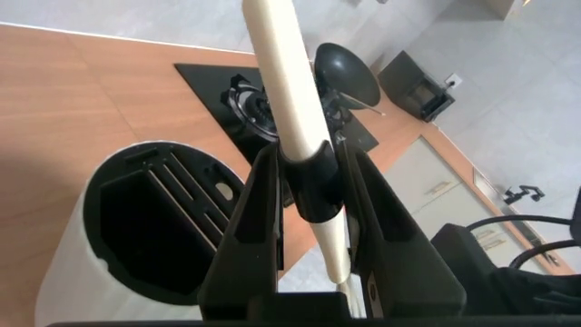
(1) What's the length of the vector from the spot at 430,23 to the spot at 86,129? Measure in m. Round it.
Solution: It comes to 1.85 m.
(2) How far is the spot at 86,129 from where the picture was taken? Measure in m. Round it.
Solution: About 0.46 m.
(3) What's the z-distance of the spot at 90,140 from the camera? Measure in m. Round it.
Solution: Maybe 0.45 m.
(4) How much distance separates the camera from the spot at 430,211? Measure in m. Round it.
Solution: Around 1.81 m.
(5) Find the distance between the spot at 430,23 and the camera. Measure in m. Round it.
Solution: 1.70 m or so.
(6) Which object has the greater depth, the spot at 323,30 or the spot at 475,77?
Solution: The spot at 475,77, it's more distant.
(7) Distance from the spot at 323,30 to the spot at 430,211? Measure in m. Round it.
Solution: They're about 1.30 m apart.
(8) In this picture, how far from the camera is the spot at 162,97? Measure in m. Round it.
Solution: I'd estimate 0.60 m.
